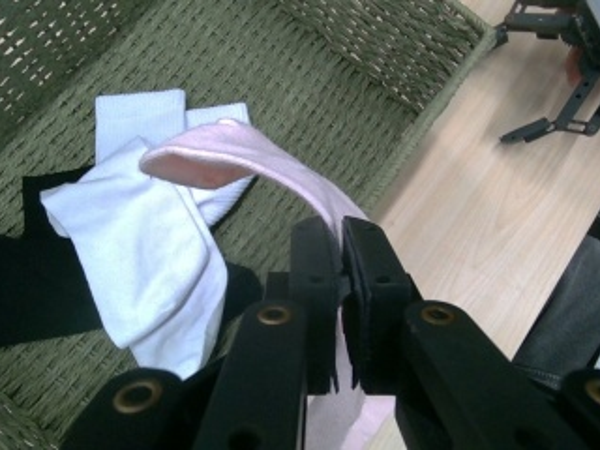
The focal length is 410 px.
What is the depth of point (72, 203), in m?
0.278
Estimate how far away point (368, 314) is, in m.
0.080
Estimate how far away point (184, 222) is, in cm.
29.0
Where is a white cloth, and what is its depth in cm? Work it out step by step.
Location: (130, 216)
Opposite edges: (113, 340), (165, 92)
Size in the image = √((165 − 113)² + (340 − 92)²) = 253 px
True size ≈ 18.8 cm
Distance = focal length × true size / size in the image = 410 × 18.8 / 253 = 30.5 cm
